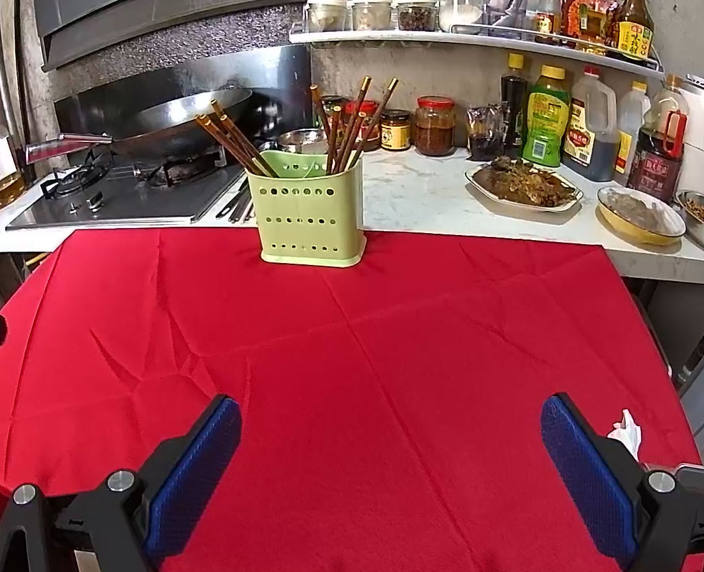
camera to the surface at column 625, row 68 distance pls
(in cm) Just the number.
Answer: 57.6
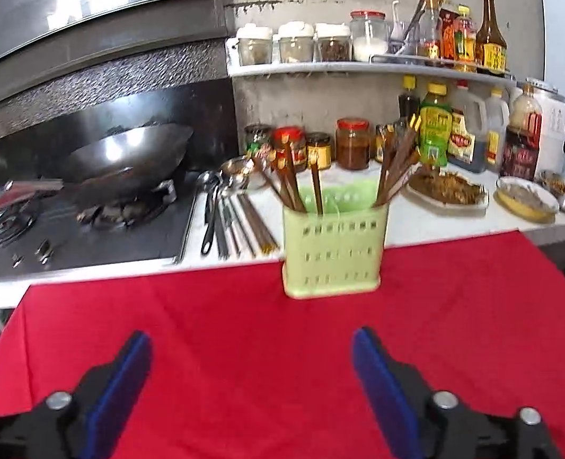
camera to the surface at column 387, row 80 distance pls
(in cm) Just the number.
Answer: 81.5
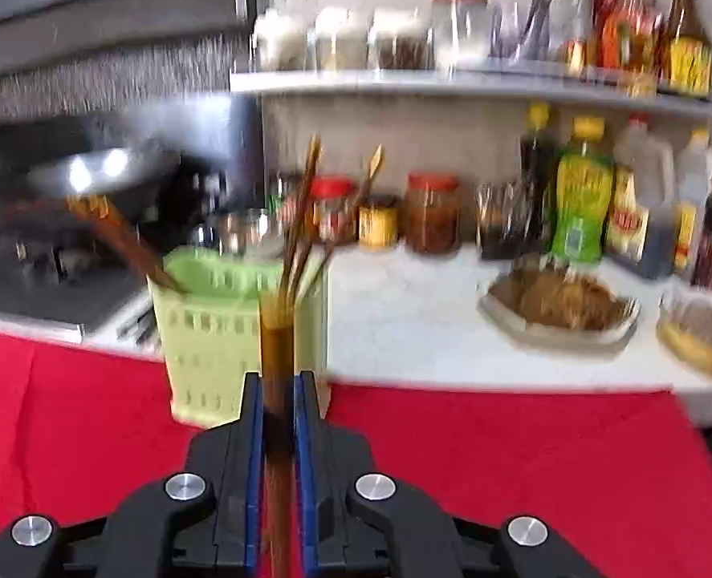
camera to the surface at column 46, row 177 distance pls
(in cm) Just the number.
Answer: 78.4
